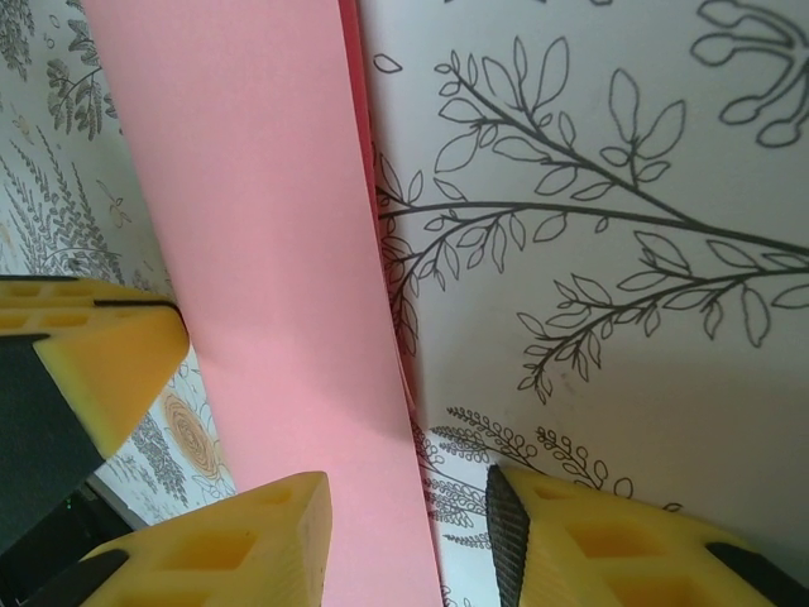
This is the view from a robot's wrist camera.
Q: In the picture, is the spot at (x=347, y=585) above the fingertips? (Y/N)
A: N
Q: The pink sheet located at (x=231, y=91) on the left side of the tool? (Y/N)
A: Y
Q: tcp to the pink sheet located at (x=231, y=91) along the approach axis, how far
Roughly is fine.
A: 0.04 metres
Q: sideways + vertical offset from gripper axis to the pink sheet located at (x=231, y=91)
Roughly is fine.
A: left: 0.04 metres, then up: 0.07 metres
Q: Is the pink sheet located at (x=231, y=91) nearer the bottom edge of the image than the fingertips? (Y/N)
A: N
